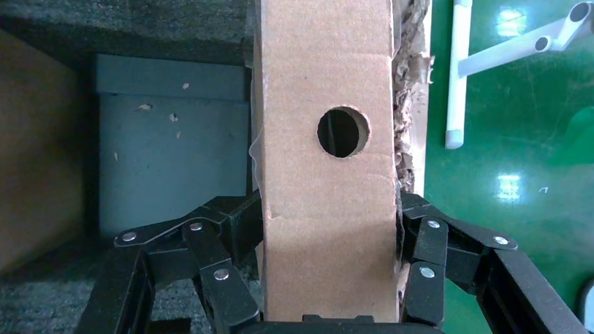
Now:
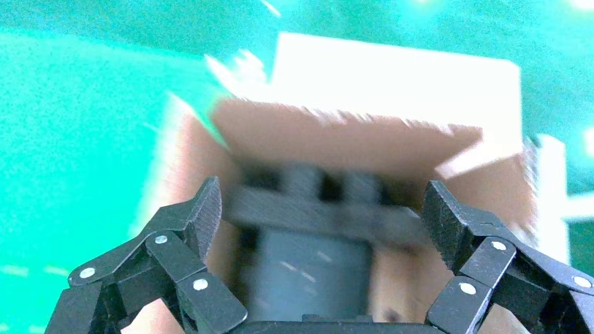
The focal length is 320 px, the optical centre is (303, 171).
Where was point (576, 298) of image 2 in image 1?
on the gripper
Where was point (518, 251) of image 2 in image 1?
on the gripper
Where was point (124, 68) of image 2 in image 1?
out of view
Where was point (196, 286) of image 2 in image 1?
on the gripper
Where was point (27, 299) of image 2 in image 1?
out of view
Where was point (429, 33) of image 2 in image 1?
out of view
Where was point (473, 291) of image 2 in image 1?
on the gripper
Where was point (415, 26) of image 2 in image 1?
out of view
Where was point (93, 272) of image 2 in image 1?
on the gripper
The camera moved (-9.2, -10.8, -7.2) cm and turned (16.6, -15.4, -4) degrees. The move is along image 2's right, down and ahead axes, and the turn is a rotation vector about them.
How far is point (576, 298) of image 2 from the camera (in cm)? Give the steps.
Match in image 1: it moves with the camera, so can't triangulate
Depth: about 8.0 cm
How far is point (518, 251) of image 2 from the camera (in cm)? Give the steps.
Match in image 1: it moves with the camera, so can't triangulate
Depth: about 9.9 cm
